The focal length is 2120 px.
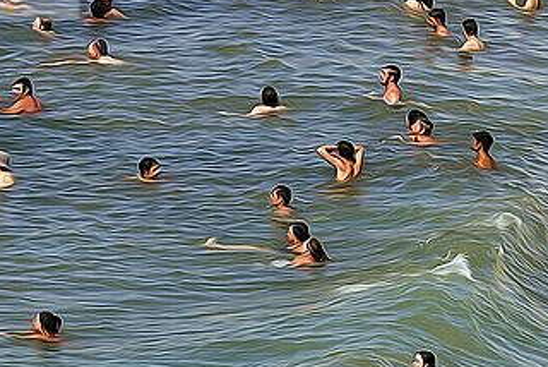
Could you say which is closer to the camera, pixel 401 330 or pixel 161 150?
pixel 401 330

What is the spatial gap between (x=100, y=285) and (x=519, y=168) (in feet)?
22.6

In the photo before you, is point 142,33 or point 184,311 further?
point 142,33

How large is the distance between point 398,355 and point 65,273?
465 cm

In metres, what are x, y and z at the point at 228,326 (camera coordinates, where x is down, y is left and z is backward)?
(1.55, 0.49, -22.98)

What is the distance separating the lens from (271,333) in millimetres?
22587

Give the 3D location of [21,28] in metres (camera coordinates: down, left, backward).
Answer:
(-2.47, 4.02, -33.92)

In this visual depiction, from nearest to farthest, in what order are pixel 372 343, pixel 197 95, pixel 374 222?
pixel 372 343 < pixel 374 222 < pixel 197 95

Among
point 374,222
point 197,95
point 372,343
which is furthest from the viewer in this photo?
point 197,95

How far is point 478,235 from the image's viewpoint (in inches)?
1005

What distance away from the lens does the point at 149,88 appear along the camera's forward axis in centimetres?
3136

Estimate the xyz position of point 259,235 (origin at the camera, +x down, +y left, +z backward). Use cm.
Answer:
(64, 18, -2591)

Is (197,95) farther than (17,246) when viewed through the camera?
Yes

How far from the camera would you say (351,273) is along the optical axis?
24637 millimetres

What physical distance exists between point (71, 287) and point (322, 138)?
6367 millimetres

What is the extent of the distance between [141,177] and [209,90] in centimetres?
397

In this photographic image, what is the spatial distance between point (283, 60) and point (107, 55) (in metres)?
2.72

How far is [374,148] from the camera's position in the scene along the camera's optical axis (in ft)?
95.0

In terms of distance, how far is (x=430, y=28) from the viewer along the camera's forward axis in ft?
113

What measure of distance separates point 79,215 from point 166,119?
4010mm

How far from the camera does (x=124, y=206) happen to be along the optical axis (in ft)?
88.1

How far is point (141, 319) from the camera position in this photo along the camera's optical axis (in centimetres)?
2326

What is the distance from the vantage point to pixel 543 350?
22.8 metres
